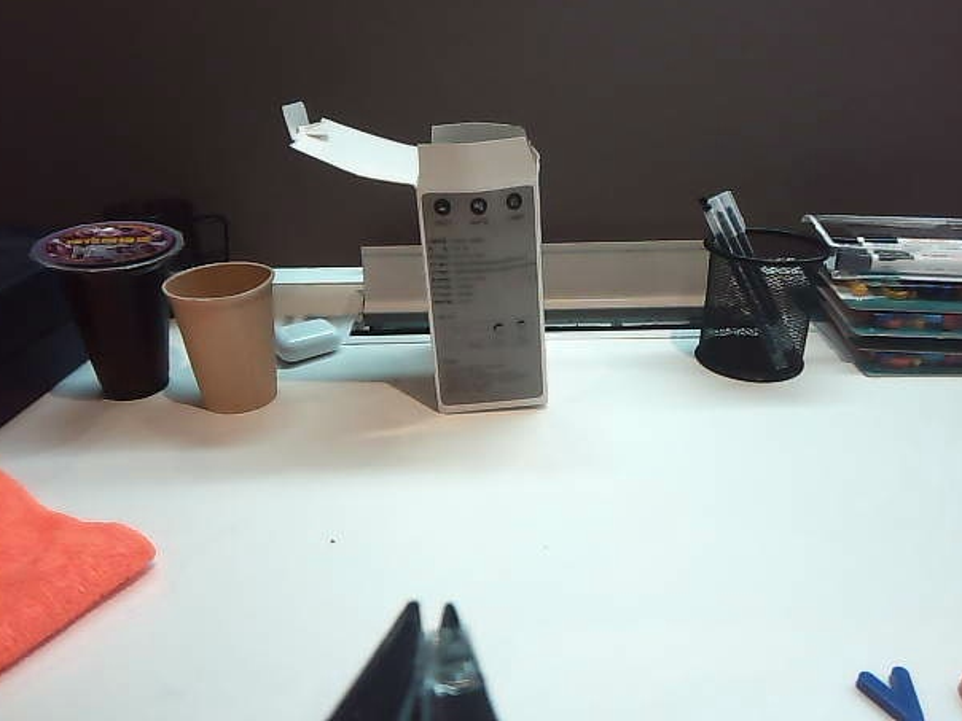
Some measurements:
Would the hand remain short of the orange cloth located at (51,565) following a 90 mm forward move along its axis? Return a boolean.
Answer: true
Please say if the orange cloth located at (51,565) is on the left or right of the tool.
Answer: left
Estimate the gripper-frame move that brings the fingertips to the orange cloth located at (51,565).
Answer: left by 214 mm; down by 192 mm; forward by 193 mm
